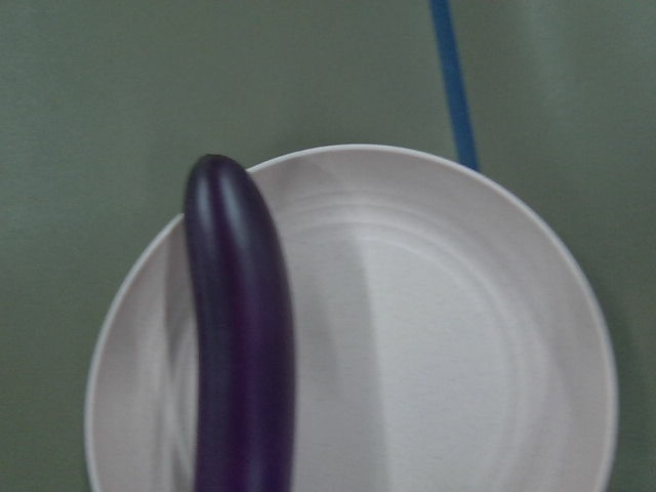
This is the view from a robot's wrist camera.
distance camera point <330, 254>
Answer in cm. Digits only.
23.4
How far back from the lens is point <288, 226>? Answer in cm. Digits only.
23.5
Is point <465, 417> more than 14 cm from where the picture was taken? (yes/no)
Yes.
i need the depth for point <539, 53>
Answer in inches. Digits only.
9.9
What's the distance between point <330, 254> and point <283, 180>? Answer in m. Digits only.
0.042
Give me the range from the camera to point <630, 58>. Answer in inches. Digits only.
9.8
